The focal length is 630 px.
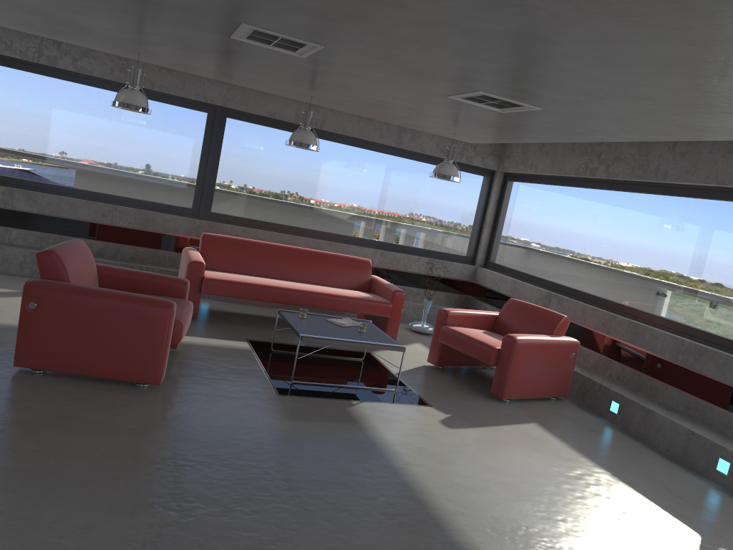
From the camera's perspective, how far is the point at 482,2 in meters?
2.77

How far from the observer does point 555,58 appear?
3.43 metres

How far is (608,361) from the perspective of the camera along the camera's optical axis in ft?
23.0

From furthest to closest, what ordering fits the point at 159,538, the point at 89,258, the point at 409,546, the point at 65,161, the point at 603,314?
the point at 65,161 > the point at 603,314 > the point at 89,258 > the point at 409,546 > the point at 159,538

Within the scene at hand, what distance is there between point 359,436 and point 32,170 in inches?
221

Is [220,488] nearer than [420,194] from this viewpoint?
Yes

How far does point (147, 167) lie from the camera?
26.7 feet

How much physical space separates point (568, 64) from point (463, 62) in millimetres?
698

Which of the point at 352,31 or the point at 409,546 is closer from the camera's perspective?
the point at 409,546

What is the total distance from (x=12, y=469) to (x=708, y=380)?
557 centimetres

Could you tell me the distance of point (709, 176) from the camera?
20.0 feet

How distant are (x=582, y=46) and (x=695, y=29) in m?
0.62

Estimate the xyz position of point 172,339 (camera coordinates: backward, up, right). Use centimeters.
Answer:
(-485, -49, -148)

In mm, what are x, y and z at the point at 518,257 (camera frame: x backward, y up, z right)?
(-9182, 254, 2200)

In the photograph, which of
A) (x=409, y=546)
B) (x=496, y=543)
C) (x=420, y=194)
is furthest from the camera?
(x=420, y=194)

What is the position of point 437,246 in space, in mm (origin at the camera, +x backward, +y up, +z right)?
(-9736, 434, 1081)

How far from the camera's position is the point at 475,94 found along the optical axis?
16.2 ft

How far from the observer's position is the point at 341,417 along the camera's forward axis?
4.94 metres

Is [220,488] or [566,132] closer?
[220,488]

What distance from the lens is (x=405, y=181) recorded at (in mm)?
9359

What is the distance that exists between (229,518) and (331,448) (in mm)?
1202

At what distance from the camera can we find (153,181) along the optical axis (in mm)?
8194

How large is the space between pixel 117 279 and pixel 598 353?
5.13 metres
